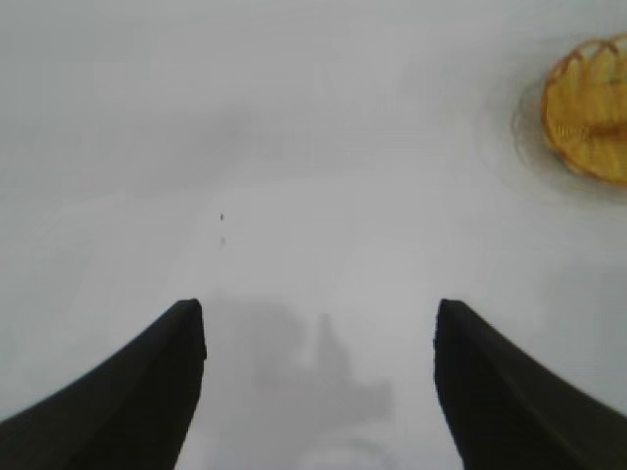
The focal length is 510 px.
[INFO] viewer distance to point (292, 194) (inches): 13
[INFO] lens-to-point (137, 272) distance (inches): 12
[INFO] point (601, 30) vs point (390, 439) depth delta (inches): 3
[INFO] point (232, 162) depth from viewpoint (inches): 13
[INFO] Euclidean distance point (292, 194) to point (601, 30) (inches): 9
